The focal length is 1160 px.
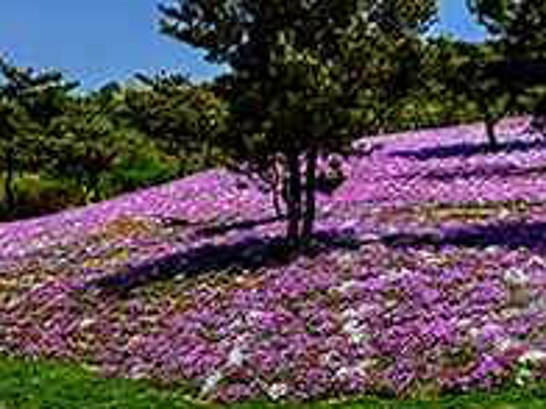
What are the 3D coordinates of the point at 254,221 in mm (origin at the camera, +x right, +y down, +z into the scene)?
(-289, 458, 33801)

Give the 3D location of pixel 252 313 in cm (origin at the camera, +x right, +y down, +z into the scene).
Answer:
(-23, 199, 2205)

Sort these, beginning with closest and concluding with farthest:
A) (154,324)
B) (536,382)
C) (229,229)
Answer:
1. (536,382)
2. (154,324)
3. (229,229)

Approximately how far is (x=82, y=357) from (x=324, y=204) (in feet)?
43.0

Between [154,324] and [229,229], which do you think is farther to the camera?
[229,229]

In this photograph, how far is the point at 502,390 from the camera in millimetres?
15791

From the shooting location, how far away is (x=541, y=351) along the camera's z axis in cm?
1697

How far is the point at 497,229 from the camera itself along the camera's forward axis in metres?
26.0

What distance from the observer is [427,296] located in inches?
819

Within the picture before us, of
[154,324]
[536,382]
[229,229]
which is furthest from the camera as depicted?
[229,229]

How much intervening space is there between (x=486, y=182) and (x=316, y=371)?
17577mm

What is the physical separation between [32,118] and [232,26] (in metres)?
46.8

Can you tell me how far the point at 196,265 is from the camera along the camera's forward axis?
27796mm

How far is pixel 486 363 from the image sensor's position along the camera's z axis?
55.1 feet

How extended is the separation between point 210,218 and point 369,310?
16157 mm

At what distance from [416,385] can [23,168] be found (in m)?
54.5

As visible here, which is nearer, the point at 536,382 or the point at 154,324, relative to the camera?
the point at 536,382

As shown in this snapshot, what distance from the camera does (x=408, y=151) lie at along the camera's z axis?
4557 centimetres

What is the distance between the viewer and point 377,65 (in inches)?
1034

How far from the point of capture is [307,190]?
85.7 feet

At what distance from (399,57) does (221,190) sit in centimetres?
1820

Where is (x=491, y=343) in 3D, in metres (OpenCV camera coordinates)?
(3.40, 2.15, 17.66)
